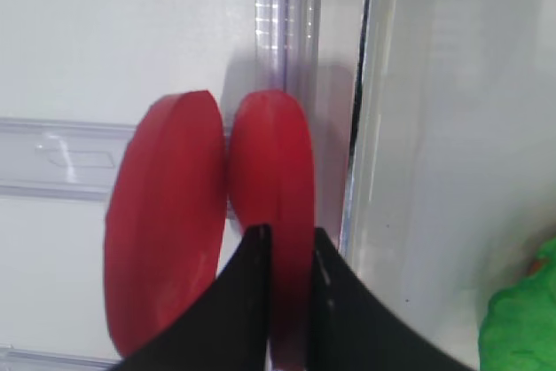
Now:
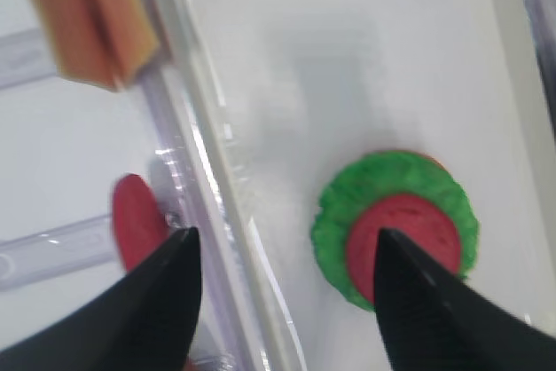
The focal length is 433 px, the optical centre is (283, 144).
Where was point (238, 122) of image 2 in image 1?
[432, 26]
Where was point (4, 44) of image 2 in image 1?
out of view
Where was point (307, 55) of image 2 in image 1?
out of view
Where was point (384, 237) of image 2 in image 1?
on the gripper
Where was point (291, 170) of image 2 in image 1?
[494, 158]
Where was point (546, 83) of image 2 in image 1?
out of view
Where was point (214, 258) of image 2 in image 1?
hidden
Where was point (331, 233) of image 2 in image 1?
[532, 309]
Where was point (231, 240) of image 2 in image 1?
hidden
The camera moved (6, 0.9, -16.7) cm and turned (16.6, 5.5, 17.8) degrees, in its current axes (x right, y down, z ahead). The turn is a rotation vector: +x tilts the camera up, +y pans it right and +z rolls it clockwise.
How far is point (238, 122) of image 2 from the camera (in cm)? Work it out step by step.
Same point in image 1: (432, 26)
Lens distortion: small
With the camera's turn undone = (432, 26) rotated by (-16.6, -5.5, -17.8) degrees = (360, 123)
Disparity in x = 360 − 238 = 122 px
Pixels from centre = 360 − 283 = 77 px
Depth = (focal length × move right − pixels from centre × move ahead) ÷ disparity = (433 × 6 − 77 × (-16.7)) ÷ 122 = (2598 − (-1285.9)) ÷ 122 = 3883.9 ÷ 122 = 31.8 cm
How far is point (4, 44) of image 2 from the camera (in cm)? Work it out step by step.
Same point in image 1: out of view, so can't triangulate
Estimated depth ≈ 30.4 cm
